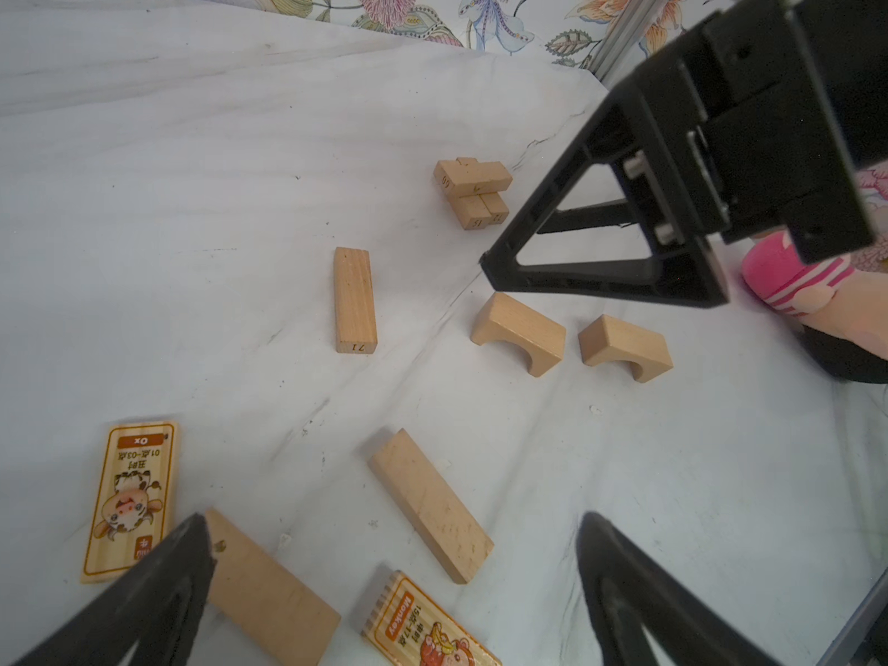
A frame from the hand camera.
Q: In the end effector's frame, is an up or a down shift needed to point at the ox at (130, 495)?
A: Go down.
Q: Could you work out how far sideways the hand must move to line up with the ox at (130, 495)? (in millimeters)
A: About 115 mm left.
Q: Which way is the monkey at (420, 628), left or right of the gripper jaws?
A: The monkey at (420, 628)? right.
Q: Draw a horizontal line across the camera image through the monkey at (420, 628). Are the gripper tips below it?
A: No.
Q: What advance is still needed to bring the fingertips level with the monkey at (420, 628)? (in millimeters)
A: The monkey at (420, 628): 33 mm.
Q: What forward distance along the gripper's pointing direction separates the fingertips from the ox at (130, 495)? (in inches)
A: Something like 2 in.
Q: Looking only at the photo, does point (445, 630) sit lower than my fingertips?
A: Yes.
